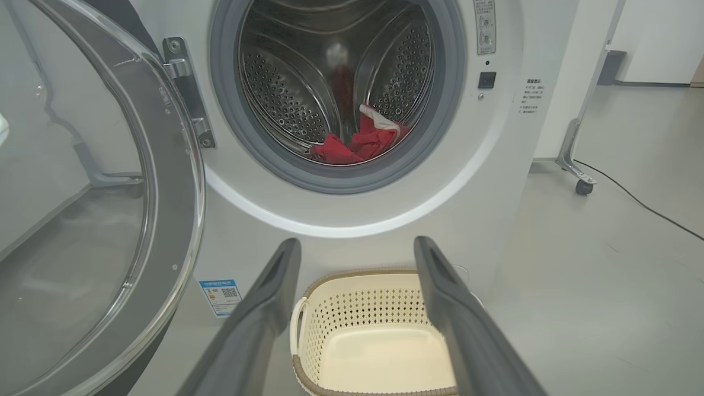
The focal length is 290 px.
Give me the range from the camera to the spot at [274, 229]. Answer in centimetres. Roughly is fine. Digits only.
47
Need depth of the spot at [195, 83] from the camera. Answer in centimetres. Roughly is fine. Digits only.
36
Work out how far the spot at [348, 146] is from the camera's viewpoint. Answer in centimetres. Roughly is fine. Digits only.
46
